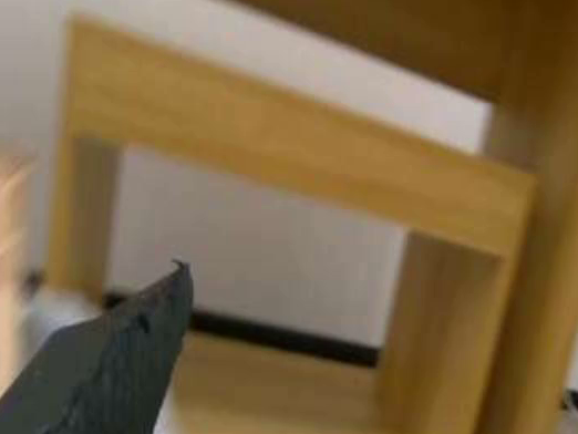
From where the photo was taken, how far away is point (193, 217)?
48.18 inches

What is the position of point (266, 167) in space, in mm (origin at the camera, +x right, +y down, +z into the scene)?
(-23, -42, 634)

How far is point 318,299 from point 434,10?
1.920 feet

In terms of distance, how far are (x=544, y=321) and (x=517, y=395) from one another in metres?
0.09

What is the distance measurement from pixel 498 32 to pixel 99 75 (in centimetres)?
64.0

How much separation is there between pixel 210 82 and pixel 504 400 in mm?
508

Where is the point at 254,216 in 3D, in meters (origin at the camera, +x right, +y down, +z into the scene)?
(-0.072, 0.000, 1.236)

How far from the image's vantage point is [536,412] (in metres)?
0.67

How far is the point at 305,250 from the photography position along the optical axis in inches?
49.61

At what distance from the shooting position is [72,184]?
2.050ft

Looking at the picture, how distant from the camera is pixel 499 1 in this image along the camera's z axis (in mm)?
887

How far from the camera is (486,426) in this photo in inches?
30.03

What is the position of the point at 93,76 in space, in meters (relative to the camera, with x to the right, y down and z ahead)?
(-0.197, -0.106, 0.604)

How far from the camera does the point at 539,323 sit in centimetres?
66.7

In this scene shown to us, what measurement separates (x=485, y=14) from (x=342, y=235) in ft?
1.67

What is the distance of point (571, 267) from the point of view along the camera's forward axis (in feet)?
2.04

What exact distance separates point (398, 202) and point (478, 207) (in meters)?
0.11

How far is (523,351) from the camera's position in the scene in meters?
0.70
